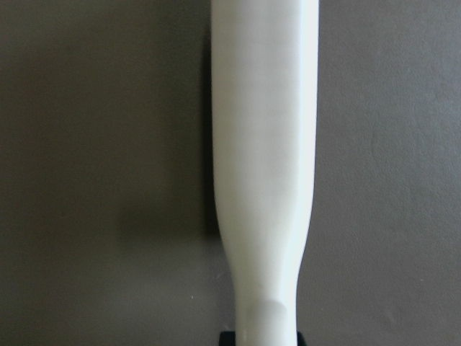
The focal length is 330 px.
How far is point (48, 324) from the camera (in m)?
0.187
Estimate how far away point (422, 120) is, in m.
0.179
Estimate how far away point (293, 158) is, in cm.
13.1
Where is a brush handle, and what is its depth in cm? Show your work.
Location: (264, 40)
Edge pixels: (214, 172), (313, 172)
Span in the image = 313 - 214 = 99 px
Actual span ≈ 4.1 cm
Distance from the camera = focal length × actual span / span in the image = 330 × 4.1 / 99 = 13.7 cm
